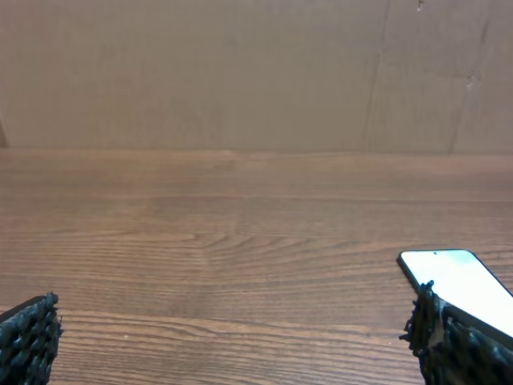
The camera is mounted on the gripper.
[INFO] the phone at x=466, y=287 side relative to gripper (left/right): right
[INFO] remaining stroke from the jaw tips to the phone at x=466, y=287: 6.7 inches
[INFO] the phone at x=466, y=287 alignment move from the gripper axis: right 8.6 inches and down 5.5 inches
